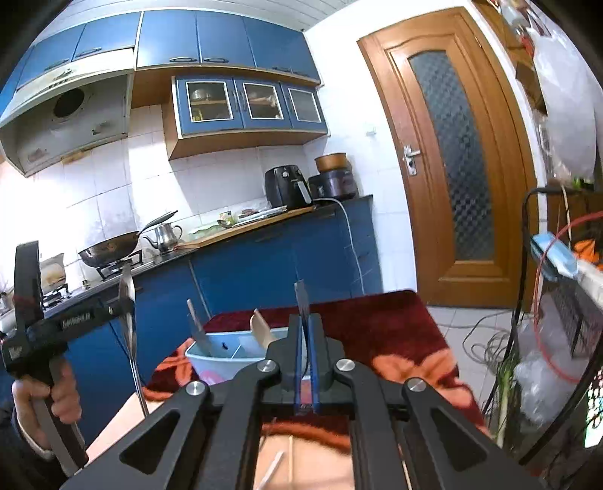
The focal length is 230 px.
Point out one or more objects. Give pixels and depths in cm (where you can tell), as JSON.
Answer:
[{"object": "wooden spoon", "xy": [260, 328], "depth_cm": 28.5}, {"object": "light blue utensil box", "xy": [226, 358]}, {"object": "metal utensil", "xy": [196, 328], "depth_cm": 30.7}, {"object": "fork", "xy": [302, 298]}]

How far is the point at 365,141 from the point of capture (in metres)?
1.386

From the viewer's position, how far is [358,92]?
1.244m

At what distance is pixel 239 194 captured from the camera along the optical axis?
4.699 feet

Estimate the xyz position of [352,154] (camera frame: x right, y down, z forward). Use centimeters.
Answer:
(35.8, -76.8, 150.7)

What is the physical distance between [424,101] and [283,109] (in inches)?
34.49

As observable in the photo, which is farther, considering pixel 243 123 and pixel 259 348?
pixel 243 123

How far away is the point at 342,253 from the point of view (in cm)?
136.2

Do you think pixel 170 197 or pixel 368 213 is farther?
pixel 368 213

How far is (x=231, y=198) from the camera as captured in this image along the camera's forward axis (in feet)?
4.583

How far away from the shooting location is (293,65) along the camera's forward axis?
1.183 m

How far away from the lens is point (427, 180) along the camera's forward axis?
3.699 ft

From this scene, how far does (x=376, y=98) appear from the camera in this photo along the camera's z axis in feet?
3.882

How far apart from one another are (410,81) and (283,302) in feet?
4.720

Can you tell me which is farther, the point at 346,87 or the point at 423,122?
the point at 346,87

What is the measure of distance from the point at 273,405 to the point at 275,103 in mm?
1571

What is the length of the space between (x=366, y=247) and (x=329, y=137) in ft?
2.885

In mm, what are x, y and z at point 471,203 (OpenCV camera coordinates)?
(948, -327, 1010)
